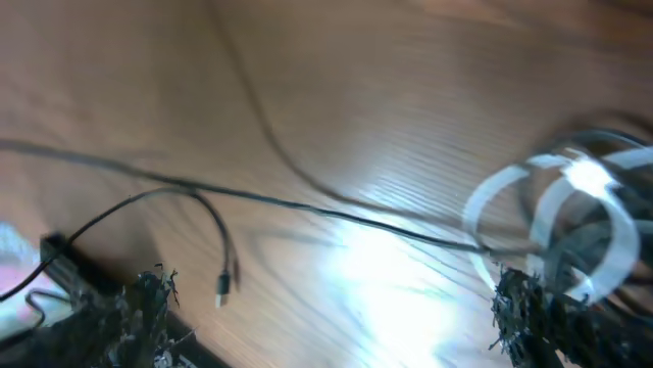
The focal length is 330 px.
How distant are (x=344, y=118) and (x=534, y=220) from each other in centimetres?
14.5

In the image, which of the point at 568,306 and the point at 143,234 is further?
the point at 143,234

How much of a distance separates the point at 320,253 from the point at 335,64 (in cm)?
15.3

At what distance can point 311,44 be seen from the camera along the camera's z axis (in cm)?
25.6

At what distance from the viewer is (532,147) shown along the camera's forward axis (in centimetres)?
20.1

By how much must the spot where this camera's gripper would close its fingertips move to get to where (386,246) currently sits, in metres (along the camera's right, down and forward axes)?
(0.049, 0.015, 0.161)

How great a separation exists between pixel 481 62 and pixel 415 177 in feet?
0.275

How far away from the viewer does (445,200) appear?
0.229 m

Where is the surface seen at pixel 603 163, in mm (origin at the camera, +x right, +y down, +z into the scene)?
(159, -11, 186)

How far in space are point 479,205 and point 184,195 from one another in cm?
28.5

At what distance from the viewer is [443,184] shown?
22.8cm

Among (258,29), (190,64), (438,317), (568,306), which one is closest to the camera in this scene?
(568,306)

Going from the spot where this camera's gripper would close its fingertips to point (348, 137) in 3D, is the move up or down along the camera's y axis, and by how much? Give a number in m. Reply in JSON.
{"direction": "up", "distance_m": 0.069}

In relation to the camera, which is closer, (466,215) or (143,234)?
(466,215)

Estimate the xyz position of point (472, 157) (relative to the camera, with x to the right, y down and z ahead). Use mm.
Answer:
(98, -16, 217)

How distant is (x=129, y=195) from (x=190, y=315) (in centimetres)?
16.1

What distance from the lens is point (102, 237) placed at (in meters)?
0.444

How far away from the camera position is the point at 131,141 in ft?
1.244

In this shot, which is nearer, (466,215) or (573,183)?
(573,183)

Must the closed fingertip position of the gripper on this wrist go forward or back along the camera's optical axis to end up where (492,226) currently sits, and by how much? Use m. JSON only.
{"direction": "forward", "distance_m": 0.123}

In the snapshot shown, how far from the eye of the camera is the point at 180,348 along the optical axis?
37.7cm

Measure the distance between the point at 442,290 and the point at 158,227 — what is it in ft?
1.025

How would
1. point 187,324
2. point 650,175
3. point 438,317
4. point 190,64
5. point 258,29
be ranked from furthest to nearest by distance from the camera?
point 187,324 > point 190,64 > point 258,29 > point 438,317 > point 650,175

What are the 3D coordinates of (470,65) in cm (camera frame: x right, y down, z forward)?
(9.3, -7.4, 20.9)

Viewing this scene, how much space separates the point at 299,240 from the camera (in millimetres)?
292

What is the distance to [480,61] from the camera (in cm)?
20.6

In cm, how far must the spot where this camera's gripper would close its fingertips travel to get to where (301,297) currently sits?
21.9
